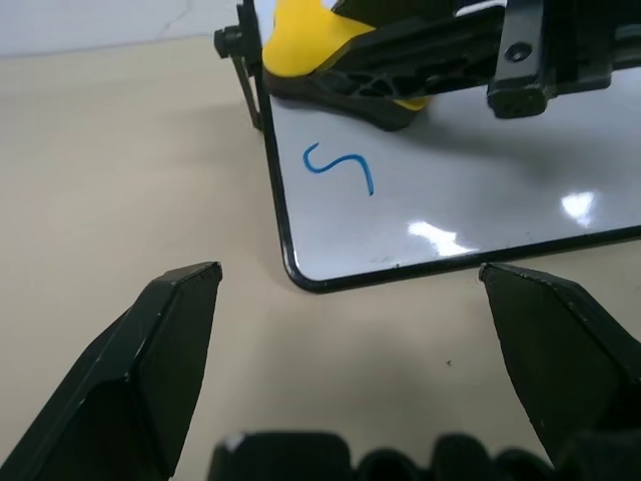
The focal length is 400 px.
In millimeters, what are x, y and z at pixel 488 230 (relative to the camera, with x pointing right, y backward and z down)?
(67, -158, -4)

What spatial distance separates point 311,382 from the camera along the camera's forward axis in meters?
0.129

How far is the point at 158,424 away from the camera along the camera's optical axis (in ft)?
0.213

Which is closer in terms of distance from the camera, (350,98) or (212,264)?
(212,264)

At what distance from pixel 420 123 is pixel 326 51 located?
0.170 feet

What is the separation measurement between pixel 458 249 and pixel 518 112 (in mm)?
62

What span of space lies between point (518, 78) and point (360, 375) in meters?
0.098

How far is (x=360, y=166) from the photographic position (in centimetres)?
16.8

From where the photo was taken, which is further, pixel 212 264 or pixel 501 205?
pixel 501 205

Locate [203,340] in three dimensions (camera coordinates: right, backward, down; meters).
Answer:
(-0.026, -0.089, 0.022)

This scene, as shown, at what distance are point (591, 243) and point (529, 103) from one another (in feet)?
0.272

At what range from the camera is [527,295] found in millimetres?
84

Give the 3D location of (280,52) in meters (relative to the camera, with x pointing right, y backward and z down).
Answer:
(-0.016, -0.154, -0.074)

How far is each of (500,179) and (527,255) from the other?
33 millimetres

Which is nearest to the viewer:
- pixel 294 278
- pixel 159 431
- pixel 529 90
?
pixel 159 431

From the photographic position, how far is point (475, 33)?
0.117 m

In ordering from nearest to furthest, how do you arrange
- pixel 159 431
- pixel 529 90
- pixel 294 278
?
pixel 159 431 < pixel 529 90 < pixel 294 278

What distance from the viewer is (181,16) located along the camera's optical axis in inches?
17.11

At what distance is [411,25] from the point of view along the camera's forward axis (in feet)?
0.413

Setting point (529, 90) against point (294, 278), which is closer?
point (529, 90)

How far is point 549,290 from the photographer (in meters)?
0.076

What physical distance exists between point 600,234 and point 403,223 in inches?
3.09

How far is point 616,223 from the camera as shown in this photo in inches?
6.23
